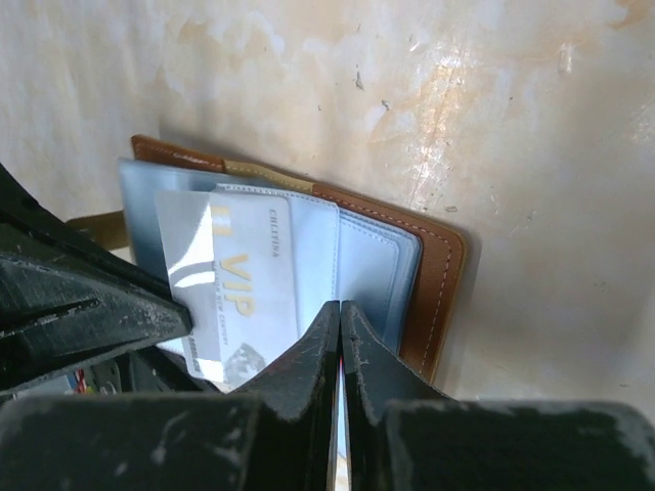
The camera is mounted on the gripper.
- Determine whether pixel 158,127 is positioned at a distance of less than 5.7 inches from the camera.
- no
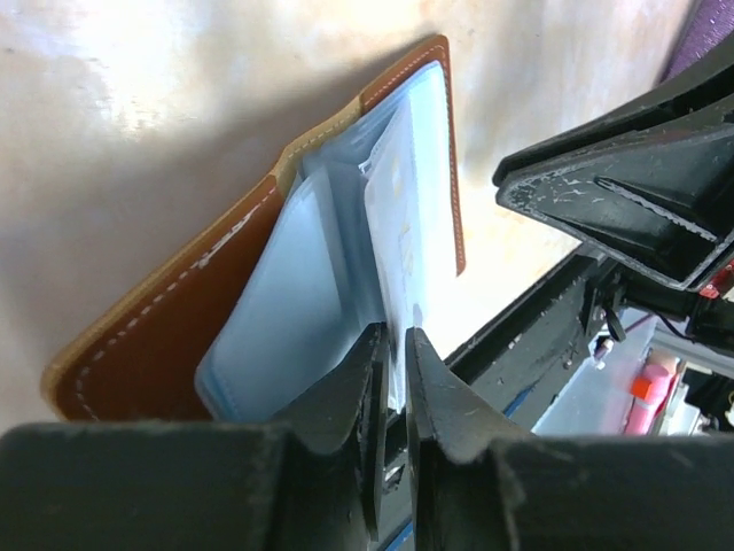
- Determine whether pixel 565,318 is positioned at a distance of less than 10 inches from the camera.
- no
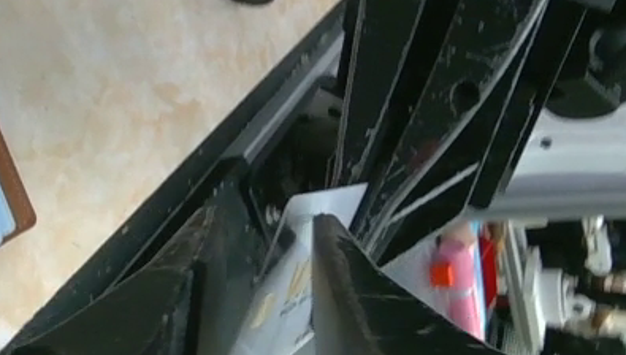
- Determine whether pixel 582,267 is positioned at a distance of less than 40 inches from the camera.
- no
